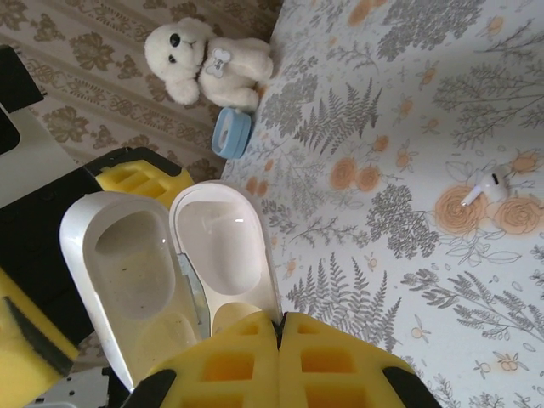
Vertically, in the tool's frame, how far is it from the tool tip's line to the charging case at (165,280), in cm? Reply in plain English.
Roughly 0.6 cm up.

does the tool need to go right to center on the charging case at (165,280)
nope

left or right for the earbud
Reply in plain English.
Right!

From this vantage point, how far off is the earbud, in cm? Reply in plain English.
Approximately 23.4 cm.

